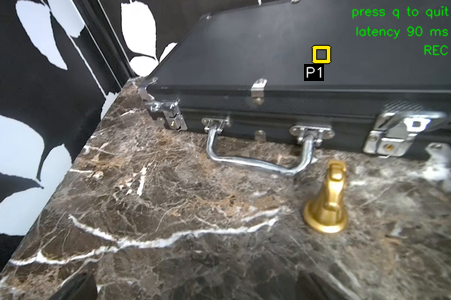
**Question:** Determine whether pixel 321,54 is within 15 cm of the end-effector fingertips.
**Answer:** No

